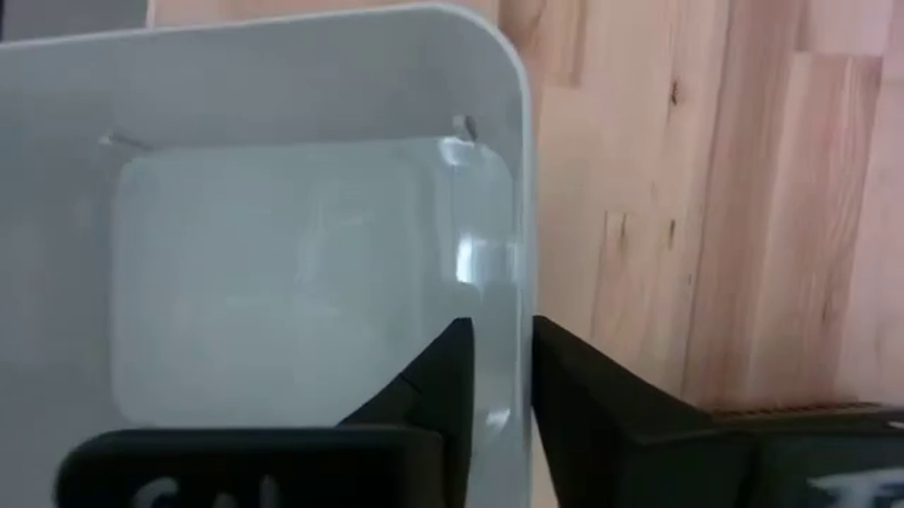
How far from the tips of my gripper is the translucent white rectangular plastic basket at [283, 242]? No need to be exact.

15 cm.

